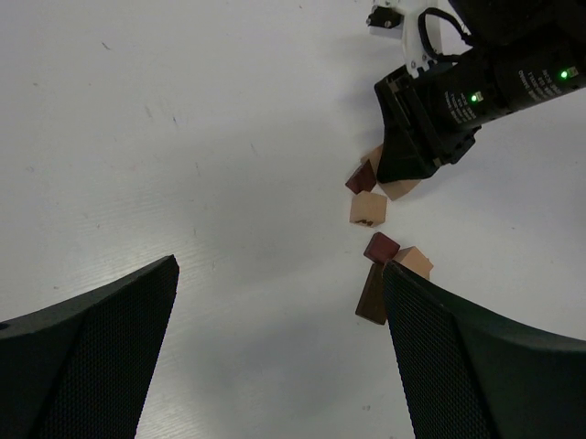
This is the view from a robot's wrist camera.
Tell me the distance between the camera and the blocks near (367, 208). No need to be exact.
=> 387 mm
Could you check which is nearer to the camera, the spot at pixel (16, 298) or the spot at pixel (54, 50)?
=> the spot at pixel (16, 298)
How far does the blocks near (367, 208) sit from the spot at pixel (433, 354)? No need to be exact.
=> 299 mm
Estimate depth: the spot at pixel (219, 388). No need to be exact.
=> 333 mm
